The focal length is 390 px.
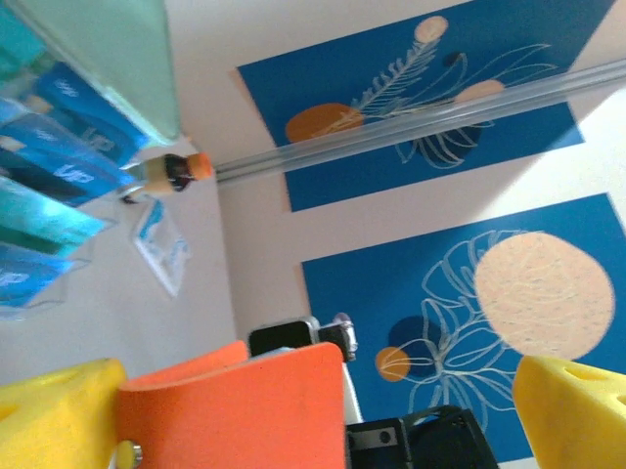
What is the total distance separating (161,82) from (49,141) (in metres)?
0.199

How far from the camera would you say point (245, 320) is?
76.7 cm

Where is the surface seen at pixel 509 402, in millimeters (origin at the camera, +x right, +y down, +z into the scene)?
(345, 297, 672)

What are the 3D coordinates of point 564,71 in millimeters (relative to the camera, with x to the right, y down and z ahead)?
(517, -334, 783)

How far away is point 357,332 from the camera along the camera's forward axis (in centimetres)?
73.7

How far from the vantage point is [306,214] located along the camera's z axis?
0.819 m

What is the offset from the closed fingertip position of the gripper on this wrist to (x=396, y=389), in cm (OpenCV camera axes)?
(15.0, 24.9, 60.6)

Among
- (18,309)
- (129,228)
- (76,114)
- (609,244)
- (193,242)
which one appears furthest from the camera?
(609,244)

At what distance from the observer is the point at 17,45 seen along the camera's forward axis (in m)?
0.181

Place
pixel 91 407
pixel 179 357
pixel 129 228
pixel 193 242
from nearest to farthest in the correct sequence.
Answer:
pixel 91 407
pixel 129 228
pixel 179 357
pixel 193 242

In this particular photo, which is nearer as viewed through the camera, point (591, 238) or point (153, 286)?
point (153, 286)

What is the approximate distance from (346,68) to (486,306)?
502 mm

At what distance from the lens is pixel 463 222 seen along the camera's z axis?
772mm

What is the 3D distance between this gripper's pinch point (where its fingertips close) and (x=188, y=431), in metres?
0.032

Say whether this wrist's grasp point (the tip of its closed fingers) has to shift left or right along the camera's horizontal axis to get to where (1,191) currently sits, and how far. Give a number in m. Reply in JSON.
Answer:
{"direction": "left", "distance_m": 0.165}

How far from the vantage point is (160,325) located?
0.442 metres

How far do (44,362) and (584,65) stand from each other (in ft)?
3.288

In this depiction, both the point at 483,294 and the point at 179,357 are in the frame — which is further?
the point at 483,294

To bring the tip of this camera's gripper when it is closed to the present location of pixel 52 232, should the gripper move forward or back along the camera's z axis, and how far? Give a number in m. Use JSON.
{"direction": "forward", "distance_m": 0.149}

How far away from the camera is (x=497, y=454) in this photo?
0.650 meters

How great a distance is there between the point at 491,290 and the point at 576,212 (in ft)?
0.763

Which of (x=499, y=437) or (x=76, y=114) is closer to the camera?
(x=76, y=114)

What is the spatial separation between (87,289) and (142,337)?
0.291 ft

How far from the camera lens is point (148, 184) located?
0.415m

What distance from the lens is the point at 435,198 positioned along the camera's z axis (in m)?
0.792

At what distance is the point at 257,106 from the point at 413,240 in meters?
0.397

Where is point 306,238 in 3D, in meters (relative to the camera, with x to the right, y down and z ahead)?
(-0.014, 0.010, 0.803)
